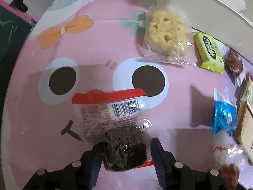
1. Say how far the pink cartoon mat seen at (96, 44) is from the barcode seen at (125, 109).
10 cm
2. Camera-to-barcode seen at (125, 109) range?
13 cm
